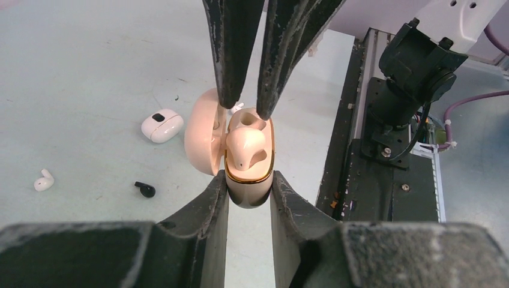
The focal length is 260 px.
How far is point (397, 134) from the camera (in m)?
0.396
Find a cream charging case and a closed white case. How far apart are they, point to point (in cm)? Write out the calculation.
Cream charging case: pixel (249, 193), depth ≈ 11.4 cm
Closed white case: pixel (162, 125), depth ≈ 34.8 cm
Offset in the image plane ≈ 13.3 cm
Depth offset = 34.8 − 11.4 = 23.4 cm
Total distance = √(offset in the image plane² + depth offset²) = √(13.3² + 23.4²) = 26.9 cm
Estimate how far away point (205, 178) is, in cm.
33.2
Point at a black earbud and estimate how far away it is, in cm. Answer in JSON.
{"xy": [144, 189], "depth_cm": 30.1}
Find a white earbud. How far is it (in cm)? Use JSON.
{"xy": [43, 180], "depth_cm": 29.7}
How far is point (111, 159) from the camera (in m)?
0.334
